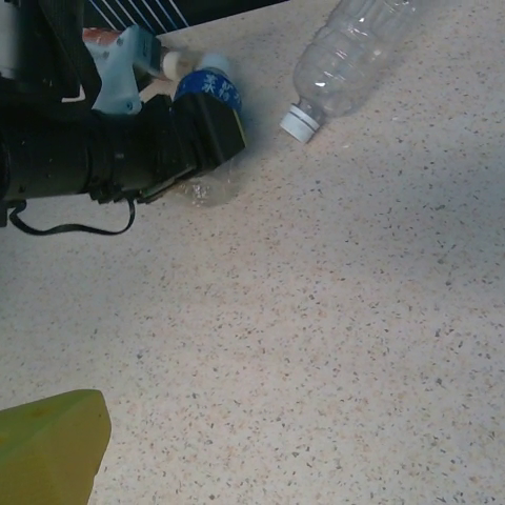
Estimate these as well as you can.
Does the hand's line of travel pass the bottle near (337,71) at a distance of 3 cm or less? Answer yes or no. no
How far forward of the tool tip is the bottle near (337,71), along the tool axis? roughly 310 mm
